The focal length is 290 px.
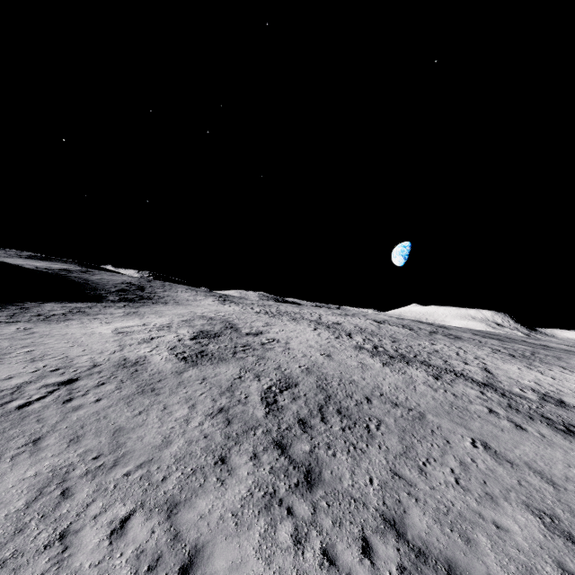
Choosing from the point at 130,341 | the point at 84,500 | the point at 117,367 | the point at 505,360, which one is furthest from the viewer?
the point at 505,360

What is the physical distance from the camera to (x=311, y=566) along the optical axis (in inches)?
249

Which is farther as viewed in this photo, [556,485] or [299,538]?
[556,485]

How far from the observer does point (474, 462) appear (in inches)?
428

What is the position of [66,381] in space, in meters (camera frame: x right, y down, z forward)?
(-10.20, 4.32, 13.24)

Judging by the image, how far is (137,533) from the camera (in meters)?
6.56

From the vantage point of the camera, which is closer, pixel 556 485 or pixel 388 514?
pixel 388 514

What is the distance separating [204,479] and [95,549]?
9.34ft

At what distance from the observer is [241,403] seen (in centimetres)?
1327

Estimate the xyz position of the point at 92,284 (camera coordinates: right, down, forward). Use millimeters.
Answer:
(-36278, -584, 53375)

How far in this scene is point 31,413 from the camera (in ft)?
34.2

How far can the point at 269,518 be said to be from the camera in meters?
7.38

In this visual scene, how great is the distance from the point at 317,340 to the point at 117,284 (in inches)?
2062

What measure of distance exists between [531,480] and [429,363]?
50.8 ft

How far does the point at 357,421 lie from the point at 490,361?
2400 cm

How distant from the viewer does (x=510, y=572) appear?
6723 mm

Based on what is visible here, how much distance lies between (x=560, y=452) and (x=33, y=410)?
835 inches

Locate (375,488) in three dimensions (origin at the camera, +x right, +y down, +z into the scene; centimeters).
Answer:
(275, 623, 892)

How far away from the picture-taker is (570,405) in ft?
59.3

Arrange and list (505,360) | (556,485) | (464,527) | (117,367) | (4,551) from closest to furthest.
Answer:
(4,551) < (464,527) < (556,485) < (117,367) < (505,360)

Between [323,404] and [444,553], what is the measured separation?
7.54 meters

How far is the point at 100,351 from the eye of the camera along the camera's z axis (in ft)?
58.8

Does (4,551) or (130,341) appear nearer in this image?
(4,551)
